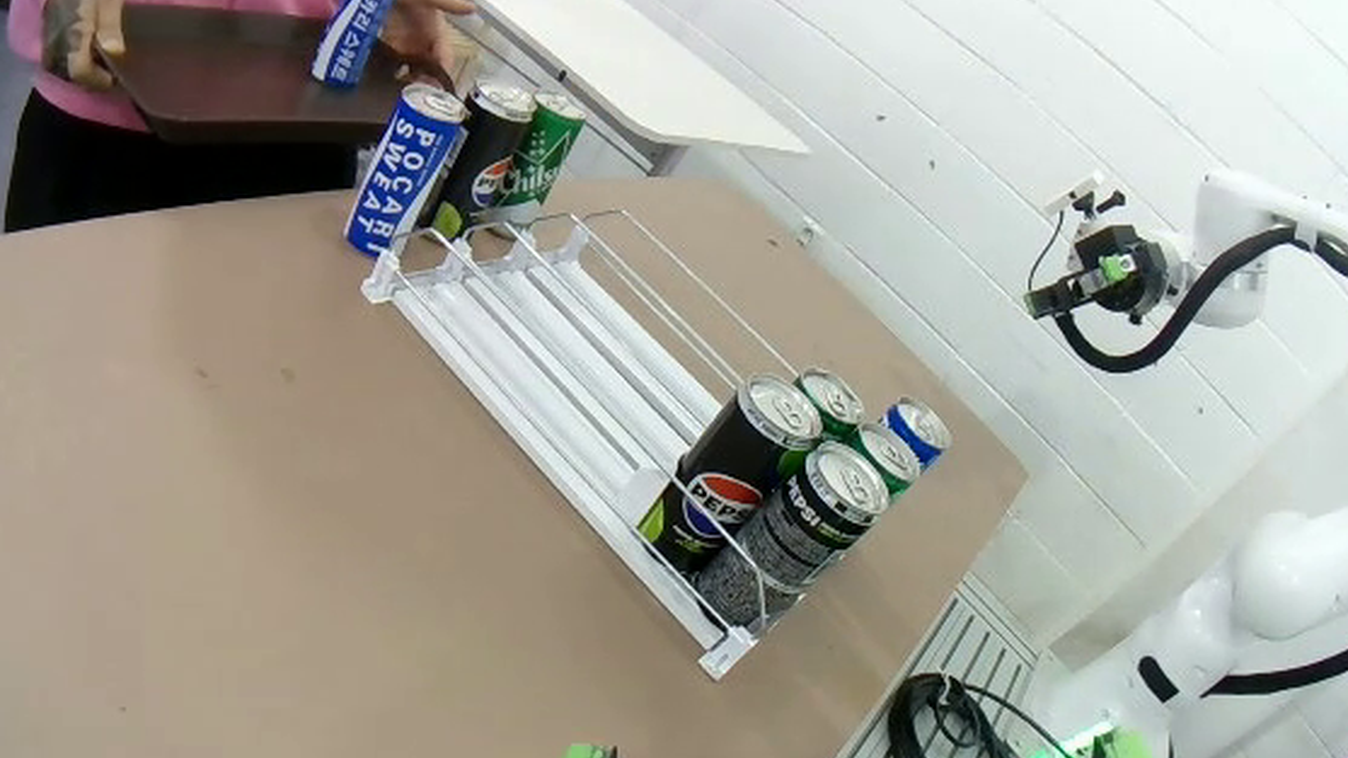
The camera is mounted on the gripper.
Operator: The rack at column 562, row 359 is fixed in place; which horizontal direction should the blue can at column 911, row 420 be shifted to reach it? Format: JSON
Robot: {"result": "left"}
Operator: Would the robot find the black can at column 761, row 437 narrow enough for its fingers, which open to 3.3 cm? Format: JSON
Robot: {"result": false}
